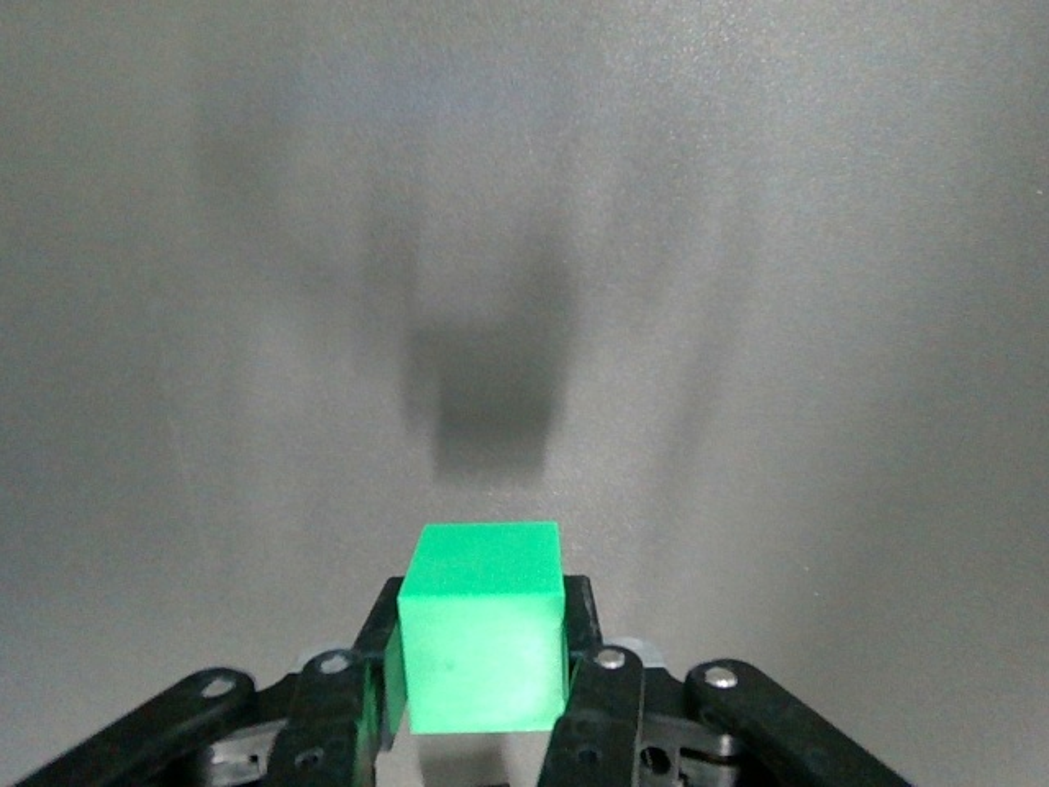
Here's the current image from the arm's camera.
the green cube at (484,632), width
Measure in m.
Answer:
Just about 0.036 metres.
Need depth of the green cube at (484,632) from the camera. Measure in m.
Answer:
That's 0.135 metres.
